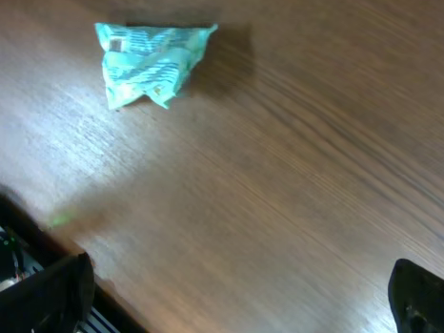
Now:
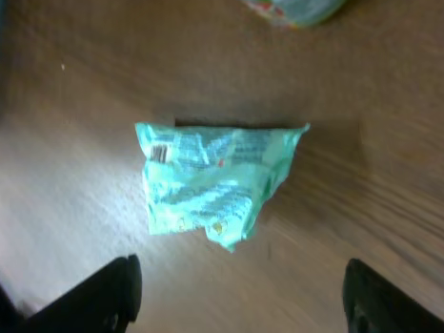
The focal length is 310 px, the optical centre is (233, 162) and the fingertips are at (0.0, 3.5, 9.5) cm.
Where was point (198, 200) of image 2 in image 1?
[144, 74]
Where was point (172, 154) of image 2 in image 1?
[125, 45]
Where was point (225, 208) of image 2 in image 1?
[162, 76]
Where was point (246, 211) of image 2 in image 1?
[175, 77]
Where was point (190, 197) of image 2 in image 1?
[139, 73]
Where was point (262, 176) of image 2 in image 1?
[185, 56]
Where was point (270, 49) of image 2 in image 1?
out of view
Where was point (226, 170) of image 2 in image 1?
[163, 53]
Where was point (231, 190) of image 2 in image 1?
[166, 64]
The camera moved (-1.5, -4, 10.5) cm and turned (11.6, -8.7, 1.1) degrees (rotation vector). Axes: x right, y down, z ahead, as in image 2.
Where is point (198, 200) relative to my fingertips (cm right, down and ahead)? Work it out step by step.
In image 1: (144, 74)
Lens distortion: small
With the camera's turn undone = (144, 74) rotated by (-11.6, 8.7, -1.1) degrees = (194, 142)
Shift in y = 142 - 200 = -58 px
Pixels from centre = 142 - 162 = -20 px
Depth = (focal length × move down - pixels from centre × move ahead) / shift = (310 × (-4) - (-20) × 10.5) / (-58) = (-1240 - (-210)) / (-58) = -1030 / (-58) = 17.8 cm
Right of the camera = (x - centre x) × depth / focal length = (198 - 233) × 17.8 / 310 = -2.0 cm
Down from the camera = (y - centre y) × depth / focal length = (200 - 162) × 17.8 / 310 = 2.2 cm
From the fingertips = (right, down, depth) - fingertips = (-2.0, 2.2, 17.8) - (0.0, 3.5, 9.5) = (-2.0, -1.3, 8.3) cm
Between the fingers? no
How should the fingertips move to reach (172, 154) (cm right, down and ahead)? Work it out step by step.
In image 1: (125, 45)
Lens distortion: small
With the camera's turn undone = (125, 45) rotated by (-11.6, 8.7, -1.1) degrees = (178, 117)
Shift in y = 117 - 154 = -37 px
Pixels from centre = 117 - 162 = -45 px
Depth = (focal length × move down - pixels from centre × move ahead) / shift = (310 × (-4) - (-45) × 10.5) / (-37) = (-1240 - (-472.5)) / (-37) = -767.5 / (-37) = 20.7 cm
Right of the camera = (x - centre x) × depth / focal length = (172 - 233) × 20.7 / 310 = -4.1 cm
Down from the camera = (y - centre y) × depth / focal length = (154 - 162) × 20.7 / 310 = -0.5 cm
From the fingertips = (right, down, depth) - fingertips = (-4.1, -0.5, 20.7) - (0.0, 3.5, 9.5) = (-4.1, -4.0, 11.2) cm
Between the fingers? no
